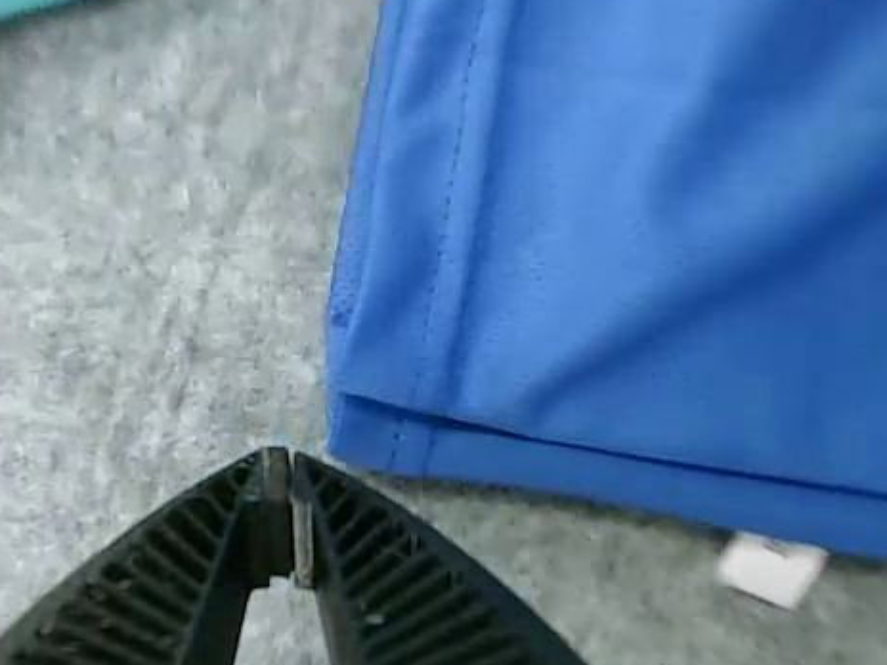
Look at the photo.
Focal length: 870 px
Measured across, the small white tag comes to 1.0 centimetres.
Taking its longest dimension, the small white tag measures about 1.6 centimetres.
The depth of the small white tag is 14.4 centimetres.
